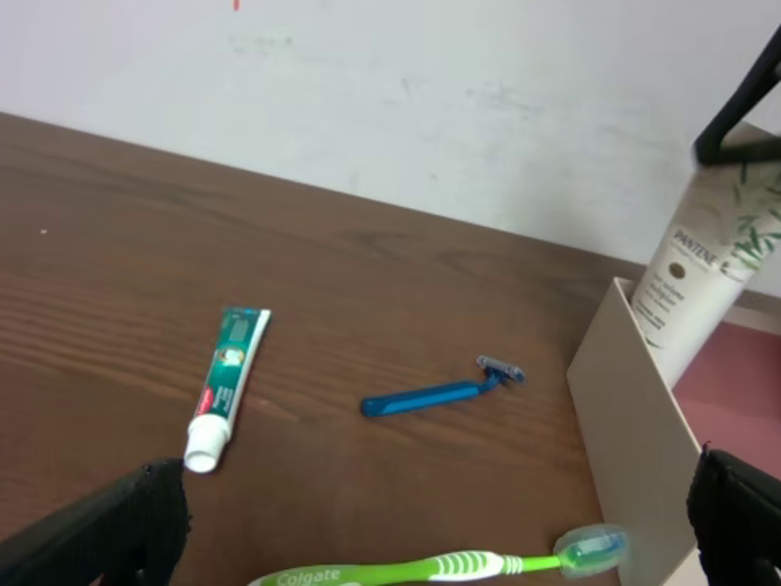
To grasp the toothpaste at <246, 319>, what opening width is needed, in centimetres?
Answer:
Around 2.2 cm.
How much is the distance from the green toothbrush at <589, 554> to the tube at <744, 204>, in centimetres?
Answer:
Around 20.1 cm.
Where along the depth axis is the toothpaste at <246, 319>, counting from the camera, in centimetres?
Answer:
Around 35.7 cm.
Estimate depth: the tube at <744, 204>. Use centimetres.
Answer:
Around 28.1 cm.
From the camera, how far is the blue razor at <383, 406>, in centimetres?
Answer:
Around 33.3 cm.
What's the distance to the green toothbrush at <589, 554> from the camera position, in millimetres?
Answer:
Around 269 mm.
